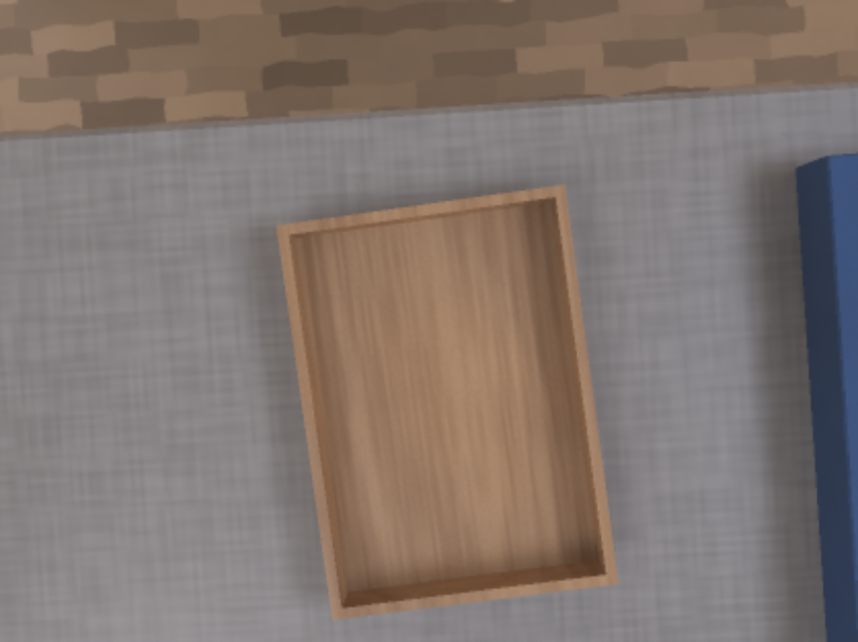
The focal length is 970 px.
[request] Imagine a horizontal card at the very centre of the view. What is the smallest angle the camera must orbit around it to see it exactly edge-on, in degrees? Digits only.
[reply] 87
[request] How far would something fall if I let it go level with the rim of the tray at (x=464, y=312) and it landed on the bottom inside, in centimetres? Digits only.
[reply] 1.2
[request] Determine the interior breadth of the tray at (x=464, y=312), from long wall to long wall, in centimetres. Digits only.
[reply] 6.1
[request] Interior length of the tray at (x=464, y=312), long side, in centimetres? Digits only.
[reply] 8.7
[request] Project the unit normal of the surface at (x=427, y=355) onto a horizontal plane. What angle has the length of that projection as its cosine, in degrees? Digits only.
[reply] 90
